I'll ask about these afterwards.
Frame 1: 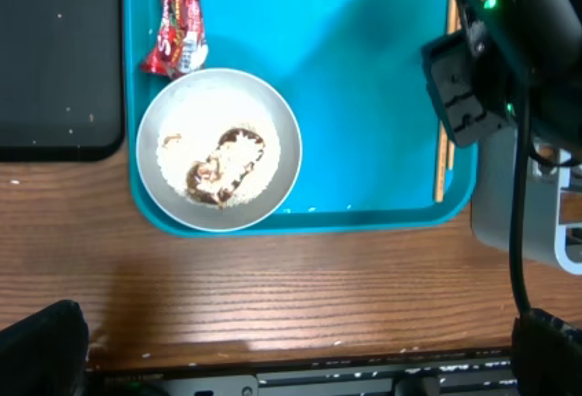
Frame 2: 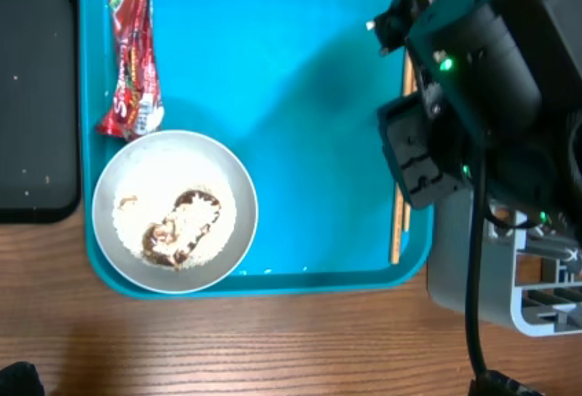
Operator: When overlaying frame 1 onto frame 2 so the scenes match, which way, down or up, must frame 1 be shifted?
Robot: down
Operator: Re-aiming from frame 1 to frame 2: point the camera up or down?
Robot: up
